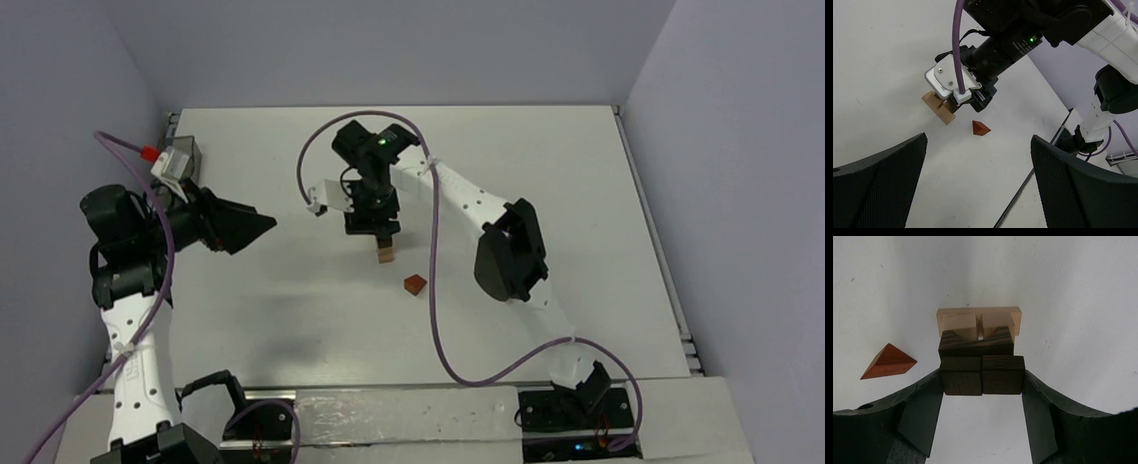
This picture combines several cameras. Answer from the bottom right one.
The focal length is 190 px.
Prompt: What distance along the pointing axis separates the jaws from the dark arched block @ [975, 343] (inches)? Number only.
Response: 0.7

